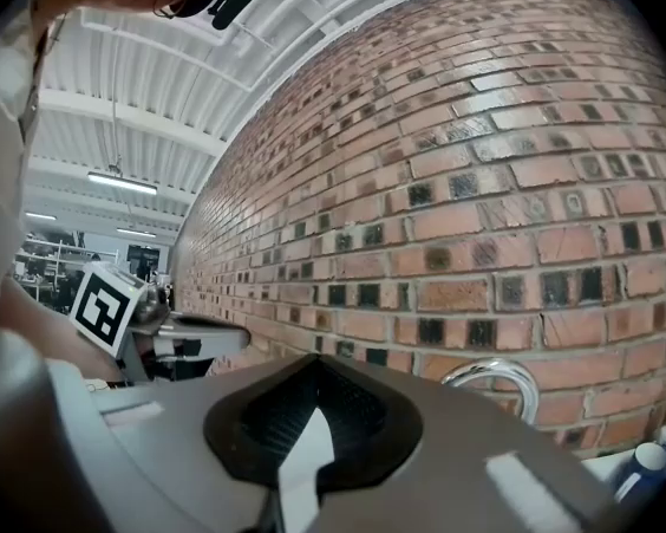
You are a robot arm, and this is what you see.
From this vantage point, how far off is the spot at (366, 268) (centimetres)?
36 centimetres
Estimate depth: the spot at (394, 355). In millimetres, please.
296 millimetres
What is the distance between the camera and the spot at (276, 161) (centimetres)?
66 centimetres
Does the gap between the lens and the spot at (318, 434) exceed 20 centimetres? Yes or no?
Yes
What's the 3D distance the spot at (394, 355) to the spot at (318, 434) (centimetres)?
27 centimetres
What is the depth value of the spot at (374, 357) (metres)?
0.32 metres
